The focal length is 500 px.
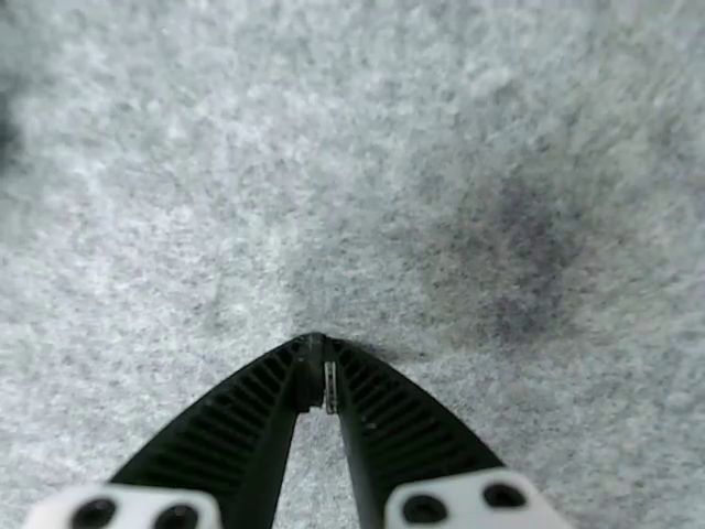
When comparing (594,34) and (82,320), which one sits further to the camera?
(82,320)

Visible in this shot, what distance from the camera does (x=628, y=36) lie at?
0.109 meters

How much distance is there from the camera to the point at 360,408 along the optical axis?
0.328 feet

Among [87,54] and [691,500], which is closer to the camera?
[87,54]

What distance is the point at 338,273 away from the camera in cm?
13.6

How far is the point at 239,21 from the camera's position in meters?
0.112

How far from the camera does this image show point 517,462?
163 mm

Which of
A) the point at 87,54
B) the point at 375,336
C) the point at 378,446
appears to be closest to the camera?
the point at 378,446

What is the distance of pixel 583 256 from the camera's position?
13.2 cm

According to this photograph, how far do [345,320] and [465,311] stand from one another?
0.034 meters

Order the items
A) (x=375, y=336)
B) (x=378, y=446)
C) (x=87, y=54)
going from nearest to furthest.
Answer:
(x=378, y=446)
(x=87, y=54)
(x=375, y=336)

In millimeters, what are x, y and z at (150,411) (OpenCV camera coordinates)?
(-59, 48, 158)

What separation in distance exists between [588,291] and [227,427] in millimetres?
100

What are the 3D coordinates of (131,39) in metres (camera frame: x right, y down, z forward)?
(-0.047, -0.049, 0.113)

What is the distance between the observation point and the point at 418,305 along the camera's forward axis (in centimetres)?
13.9

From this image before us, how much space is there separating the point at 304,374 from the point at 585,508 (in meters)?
0.121

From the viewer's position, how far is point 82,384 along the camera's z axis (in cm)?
15.5

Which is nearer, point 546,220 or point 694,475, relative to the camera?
point 546,220

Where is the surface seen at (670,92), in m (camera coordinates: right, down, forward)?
(0.075, -0.038, 0.114)

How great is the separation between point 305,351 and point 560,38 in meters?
0.092

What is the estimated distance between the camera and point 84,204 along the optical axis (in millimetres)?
130

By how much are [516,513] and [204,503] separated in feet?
0.145

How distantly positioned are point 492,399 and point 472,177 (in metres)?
0.070
